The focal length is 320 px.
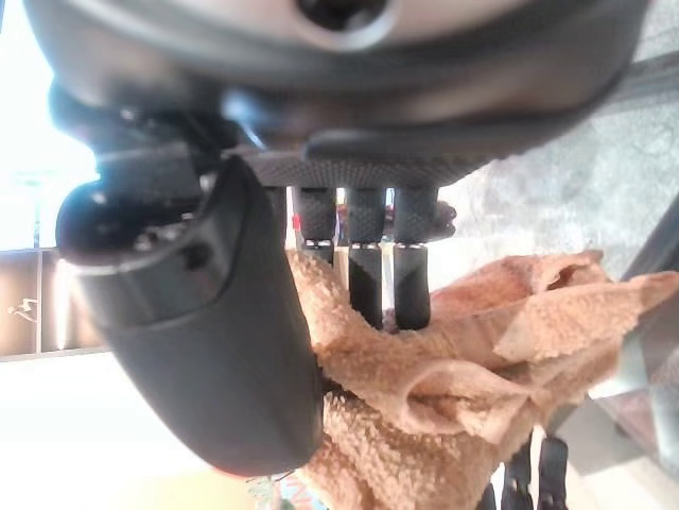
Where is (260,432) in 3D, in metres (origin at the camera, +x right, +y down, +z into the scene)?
(-0.020, 0.043, 0.082)

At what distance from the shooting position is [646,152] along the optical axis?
548 millimetres

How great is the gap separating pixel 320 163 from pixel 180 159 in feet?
0.098

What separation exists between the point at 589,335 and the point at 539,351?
0.061ft

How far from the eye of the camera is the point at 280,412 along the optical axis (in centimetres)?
8.3

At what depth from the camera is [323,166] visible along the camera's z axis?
77 mm

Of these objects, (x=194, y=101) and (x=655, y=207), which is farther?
(x=655, y=207)

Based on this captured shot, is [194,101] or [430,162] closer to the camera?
[194,101]

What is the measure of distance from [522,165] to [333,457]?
0.836 metres

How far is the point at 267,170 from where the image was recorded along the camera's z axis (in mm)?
78

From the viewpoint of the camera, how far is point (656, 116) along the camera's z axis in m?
0.529

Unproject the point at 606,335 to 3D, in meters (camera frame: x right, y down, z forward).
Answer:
(0.091, 0.024, 0.109)

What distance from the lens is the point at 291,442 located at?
88mm

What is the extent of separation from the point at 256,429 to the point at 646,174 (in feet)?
2.470

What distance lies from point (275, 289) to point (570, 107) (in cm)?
6.3

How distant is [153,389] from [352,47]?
0.242 feet

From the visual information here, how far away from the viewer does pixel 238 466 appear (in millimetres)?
88

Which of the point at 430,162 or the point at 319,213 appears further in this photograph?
the point at 319,213

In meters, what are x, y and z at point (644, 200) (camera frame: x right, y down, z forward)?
(0.535, -0.112, 0.563)

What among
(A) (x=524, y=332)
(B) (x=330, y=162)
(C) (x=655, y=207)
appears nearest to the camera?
(B) (x=330, y=162)

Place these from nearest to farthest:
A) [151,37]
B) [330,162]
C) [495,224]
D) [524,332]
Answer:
[151,37] < [330,162] < [524,332] < [495,224]

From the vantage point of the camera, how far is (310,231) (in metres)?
0.139

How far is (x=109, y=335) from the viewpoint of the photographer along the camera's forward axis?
0.060 metres
